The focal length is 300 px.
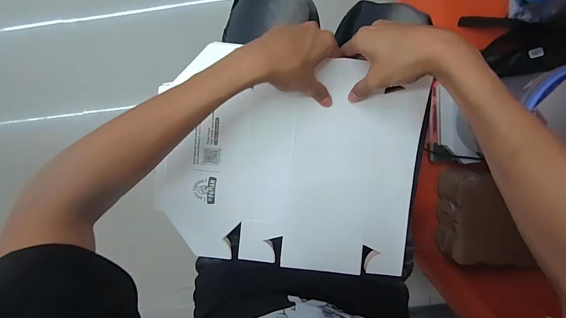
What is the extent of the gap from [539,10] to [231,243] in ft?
2.949

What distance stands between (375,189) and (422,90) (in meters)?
0.144

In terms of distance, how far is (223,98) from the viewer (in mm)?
298

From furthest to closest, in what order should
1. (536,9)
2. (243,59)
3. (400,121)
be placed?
(536,9) > (400,121) > (243,59)

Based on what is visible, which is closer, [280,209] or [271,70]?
[271,70]

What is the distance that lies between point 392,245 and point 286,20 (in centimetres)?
34.3

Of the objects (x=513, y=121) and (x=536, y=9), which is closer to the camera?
(x=513, y=121)

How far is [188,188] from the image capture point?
417 millimetres

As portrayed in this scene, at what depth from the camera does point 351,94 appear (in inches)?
14.86

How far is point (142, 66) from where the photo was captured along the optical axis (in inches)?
53.26

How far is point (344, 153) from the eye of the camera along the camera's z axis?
41.2 centimetres

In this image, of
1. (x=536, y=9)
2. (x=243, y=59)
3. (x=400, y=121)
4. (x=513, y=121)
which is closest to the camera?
(x=513, y=121)

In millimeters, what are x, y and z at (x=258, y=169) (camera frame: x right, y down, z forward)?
(-33, 14, 416)

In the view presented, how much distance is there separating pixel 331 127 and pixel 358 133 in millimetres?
37

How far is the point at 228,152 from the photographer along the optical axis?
16.28 inches

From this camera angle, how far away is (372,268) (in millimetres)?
419

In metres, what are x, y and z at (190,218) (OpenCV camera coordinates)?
(-0.128, 0.083, 0.420)

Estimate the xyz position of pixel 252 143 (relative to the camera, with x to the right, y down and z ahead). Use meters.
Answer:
(-0.042, -0.021, 0.411)

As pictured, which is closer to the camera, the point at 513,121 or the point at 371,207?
the point at 513,121

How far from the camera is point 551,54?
71.7 centimetres

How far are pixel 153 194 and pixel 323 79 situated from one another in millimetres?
279

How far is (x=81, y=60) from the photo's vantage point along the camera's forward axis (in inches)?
43.46

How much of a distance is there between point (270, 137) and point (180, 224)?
0.571ft
